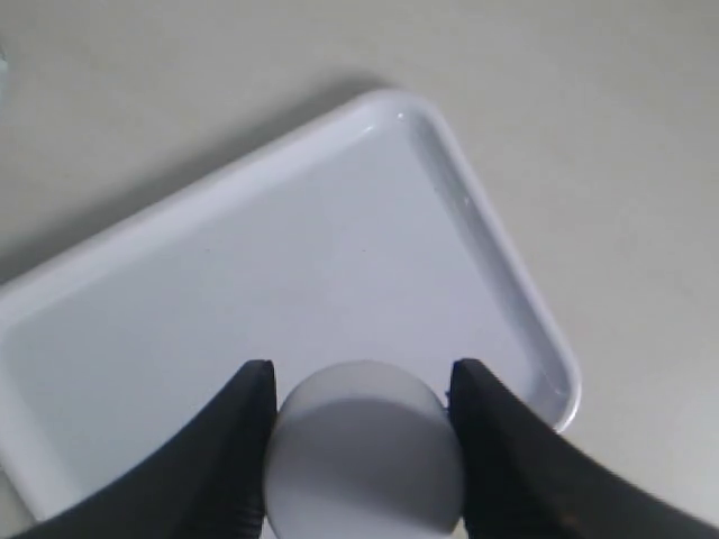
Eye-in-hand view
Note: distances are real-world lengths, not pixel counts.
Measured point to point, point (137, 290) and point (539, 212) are 20.3 centimeters apart.
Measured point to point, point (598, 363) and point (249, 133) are 21.1 centimeters apart.
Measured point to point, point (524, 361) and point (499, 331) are 2.0 centimeters apart.
